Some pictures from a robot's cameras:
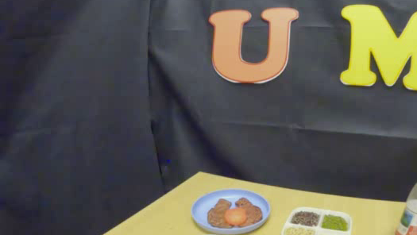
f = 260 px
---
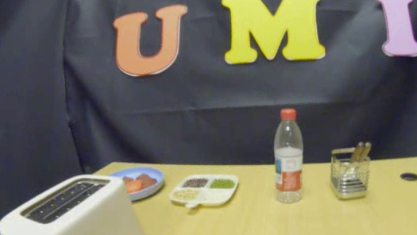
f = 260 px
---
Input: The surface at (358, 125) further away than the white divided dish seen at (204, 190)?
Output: yes
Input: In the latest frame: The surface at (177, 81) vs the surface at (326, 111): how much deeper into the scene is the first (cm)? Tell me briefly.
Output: 13.1 centimetres, approximately.
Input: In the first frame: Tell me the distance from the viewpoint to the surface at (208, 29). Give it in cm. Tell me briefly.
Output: Estimated at 95.6 centimetres.
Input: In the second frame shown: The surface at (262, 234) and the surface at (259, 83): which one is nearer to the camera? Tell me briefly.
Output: The surface at (262, 234), it seems.
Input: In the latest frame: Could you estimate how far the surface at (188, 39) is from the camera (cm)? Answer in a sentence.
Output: It's about 94.0 centimetres away.
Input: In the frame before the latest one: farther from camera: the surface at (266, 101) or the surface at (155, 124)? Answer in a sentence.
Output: That would be the surface at (155, 124).
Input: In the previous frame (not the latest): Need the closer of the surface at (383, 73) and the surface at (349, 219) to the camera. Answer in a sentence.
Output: It looks like the surface at (349, 219) is nearer.
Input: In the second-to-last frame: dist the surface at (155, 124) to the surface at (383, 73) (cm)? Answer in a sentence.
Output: The distance is about 88.9 centimetres.
